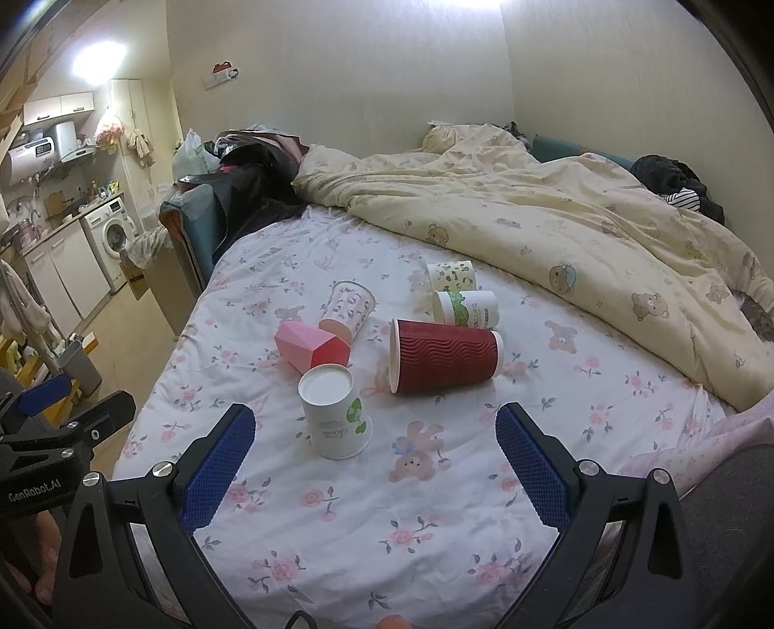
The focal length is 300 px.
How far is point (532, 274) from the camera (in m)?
0.45
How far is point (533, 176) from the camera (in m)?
0.78
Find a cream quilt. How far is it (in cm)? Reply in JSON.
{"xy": [573, 226], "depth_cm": 51.2}
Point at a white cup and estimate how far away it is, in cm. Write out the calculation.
Position in the image: (339, 426)
Edges: (305, 418), (362, 404)
Apparent size = sqrt((362 - 305)^2 + (418 - 404)^2) = 59 px
Real size: about 5.4 cm
Distance = focal length * real size / apparent size = 300 * 5.4 / 59 = 27.5 cm
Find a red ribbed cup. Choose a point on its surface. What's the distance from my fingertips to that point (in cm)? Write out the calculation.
Where the fingertips would meet: pixel (377, 404), depth: about 12.9 cm
Red ribbed cup: pixel (431, 357), depth: about 30.8 cm
Ahead = object depth - fingertip depth = 30.8 - 12.9 = 17.9 cm
Right of the fingertips: about 5.8 cm
Down from the fingertips: about 0.1 cm
Straight-line distance = sqrt(ahead^2 + right^2 + down^2) = sqrt(17.9^2 + 5.8^2 + 0.1^2) = 18.8 cm
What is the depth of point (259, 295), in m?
0.55
